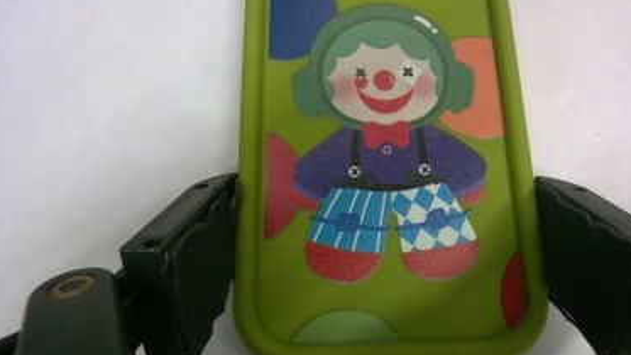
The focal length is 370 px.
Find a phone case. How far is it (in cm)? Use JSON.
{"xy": [388, 269], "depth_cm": 8.2}
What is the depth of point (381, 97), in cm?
9.3
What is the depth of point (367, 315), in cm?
7.9
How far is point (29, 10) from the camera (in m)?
0.121
